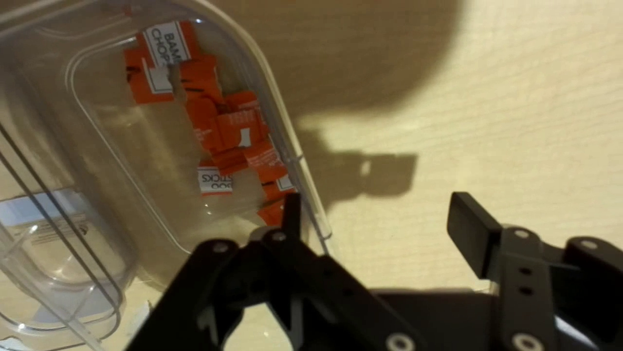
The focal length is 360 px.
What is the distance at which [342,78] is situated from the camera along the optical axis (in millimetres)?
205

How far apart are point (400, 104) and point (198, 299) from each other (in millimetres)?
166

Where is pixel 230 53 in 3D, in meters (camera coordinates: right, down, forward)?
(-0.045, -0.067, 0.195)

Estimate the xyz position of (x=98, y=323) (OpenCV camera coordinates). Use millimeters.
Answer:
(-153, 105, 254)

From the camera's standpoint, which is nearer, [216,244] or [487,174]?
[216,244]

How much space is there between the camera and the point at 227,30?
0.624 ft

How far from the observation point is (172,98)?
0.200 meters

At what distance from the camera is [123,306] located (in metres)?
0.276

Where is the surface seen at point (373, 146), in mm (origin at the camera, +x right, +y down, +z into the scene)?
(38, -19, 228)

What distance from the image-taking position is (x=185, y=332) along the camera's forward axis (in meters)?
0.081

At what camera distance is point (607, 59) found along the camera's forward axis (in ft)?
0.696

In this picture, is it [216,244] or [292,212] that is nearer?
[216,244]

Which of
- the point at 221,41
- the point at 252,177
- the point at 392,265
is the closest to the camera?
the point at 221,41

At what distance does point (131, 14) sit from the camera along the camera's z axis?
183mm

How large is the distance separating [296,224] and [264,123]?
0.096 m

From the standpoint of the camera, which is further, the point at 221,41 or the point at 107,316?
the point at 107,316

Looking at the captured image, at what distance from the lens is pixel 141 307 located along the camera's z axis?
280 mm

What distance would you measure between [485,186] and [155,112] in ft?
0.724

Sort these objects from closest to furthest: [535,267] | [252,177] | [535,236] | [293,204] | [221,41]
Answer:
[535,267]
[535,236]
[293,204]
[221,41]
[252,177]

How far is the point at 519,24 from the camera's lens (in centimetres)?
19.8

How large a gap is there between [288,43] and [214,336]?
0.152m

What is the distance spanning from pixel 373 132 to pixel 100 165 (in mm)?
169

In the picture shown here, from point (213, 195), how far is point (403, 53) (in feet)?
0.481
